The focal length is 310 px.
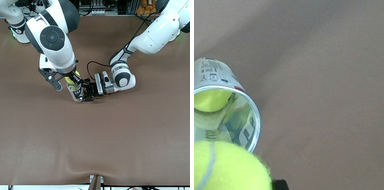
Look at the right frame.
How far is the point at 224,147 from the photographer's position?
137 mm

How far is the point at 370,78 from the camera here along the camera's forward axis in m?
0.51

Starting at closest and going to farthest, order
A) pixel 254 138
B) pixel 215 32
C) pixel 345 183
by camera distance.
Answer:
pixel 254 138 → pixel 215 32 → pixel 345 183

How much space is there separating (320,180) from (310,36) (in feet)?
0.78

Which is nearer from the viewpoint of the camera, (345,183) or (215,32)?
(215,32)

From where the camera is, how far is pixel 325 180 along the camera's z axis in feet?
1.74

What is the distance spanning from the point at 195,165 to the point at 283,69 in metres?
0.34

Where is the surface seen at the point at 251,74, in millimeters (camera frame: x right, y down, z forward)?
(-56, -30, 448)

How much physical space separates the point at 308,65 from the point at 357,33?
0.286 ft

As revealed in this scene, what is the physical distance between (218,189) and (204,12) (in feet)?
1.10

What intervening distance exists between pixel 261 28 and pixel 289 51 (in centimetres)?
5.4

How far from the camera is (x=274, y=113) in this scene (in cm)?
47.4

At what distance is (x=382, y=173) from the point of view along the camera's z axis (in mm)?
557

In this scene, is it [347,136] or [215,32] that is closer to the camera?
[215,32]

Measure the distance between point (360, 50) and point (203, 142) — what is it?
38.9cm

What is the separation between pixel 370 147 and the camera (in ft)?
1.76

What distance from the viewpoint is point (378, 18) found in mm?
483

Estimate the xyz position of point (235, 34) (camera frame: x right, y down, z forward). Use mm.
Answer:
(-76, -86, 427)

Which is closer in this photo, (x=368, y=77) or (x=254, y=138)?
(x=254, y=138)

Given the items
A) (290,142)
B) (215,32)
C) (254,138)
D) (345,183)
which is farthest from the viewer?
(345,183)

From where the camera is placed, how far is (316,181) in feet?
1.72

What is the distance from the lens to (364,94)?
1.670 ft

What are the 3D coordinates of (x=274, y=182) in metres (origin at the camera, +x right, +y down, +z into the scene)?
(-0.008, 0.042, 0.152)
